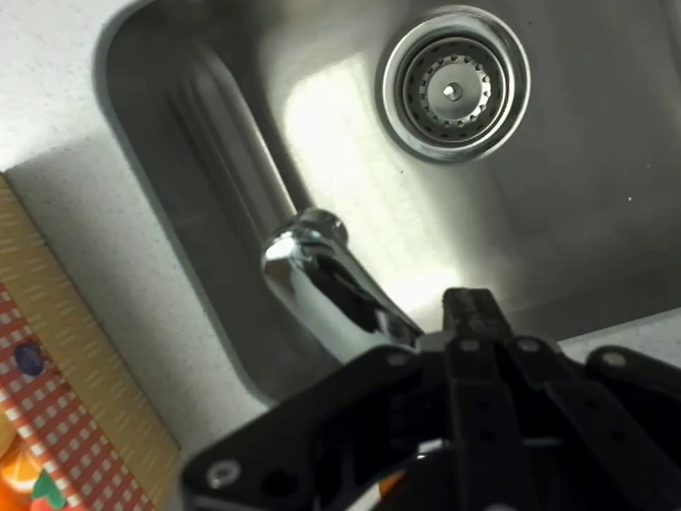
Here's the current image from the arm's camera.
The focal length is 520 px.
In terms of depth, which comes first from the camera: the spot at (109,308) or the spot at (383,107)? the spot at (109,308)
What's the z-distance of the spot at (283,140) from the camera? 44.6 centimetres
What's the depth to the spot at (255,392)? 35.7 centimetres
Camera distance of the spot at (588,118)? 39.2 centimetres
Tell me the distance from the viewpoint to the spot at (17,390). 26.9 centimetres
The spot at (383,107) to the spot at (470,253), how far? 14.5 centimetres
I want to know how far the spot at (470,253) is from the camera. 44.5 centimetres
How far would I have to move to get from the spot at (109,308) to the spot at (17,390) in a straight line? 9.5 centimetres
